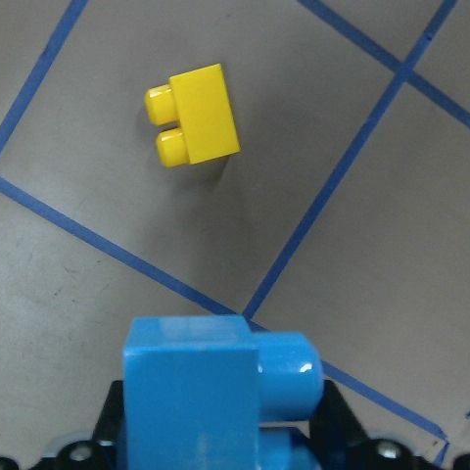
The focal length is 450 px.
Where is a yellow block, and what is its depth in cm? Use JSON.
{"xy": [194, 102], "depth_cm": 31.6}
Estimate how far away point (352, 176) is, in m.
0.37
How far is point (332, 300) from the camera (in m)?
0.38
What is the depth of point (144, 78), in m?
0.34
